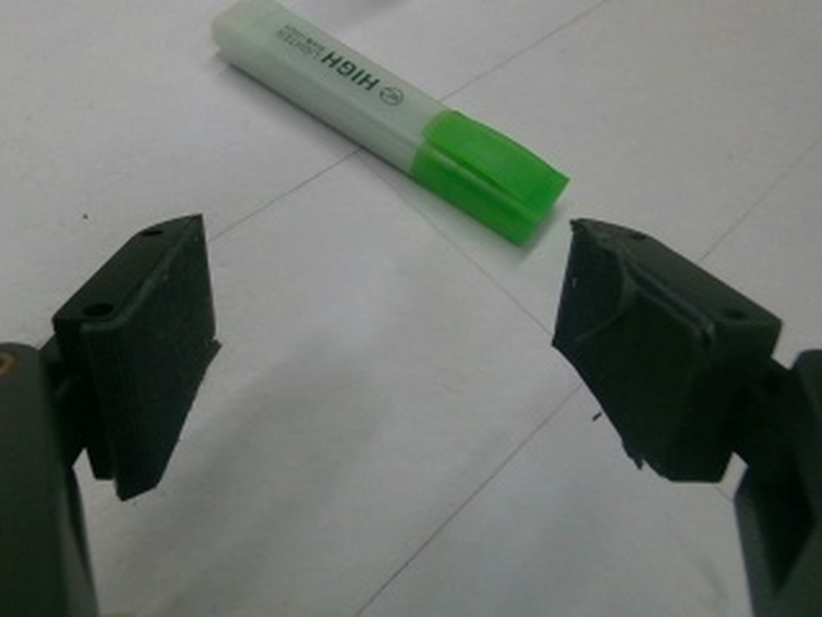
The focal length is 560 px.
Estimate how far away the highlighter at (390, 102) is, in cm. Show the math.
Actual span ~ 2.3 cm
Edge pixels: (364, 145), (405, 80)
Span in the image = sqrt((405 - 364)**2 + (145 - 80)**2) = 77 px
Depth = focal length * actual span / span in the image = 560 * 2.3 / 77 = 16.7 cm
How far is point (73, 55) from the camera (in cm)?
17.9
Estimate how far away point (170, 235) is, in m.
0.10
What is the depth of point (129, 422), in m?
0.08
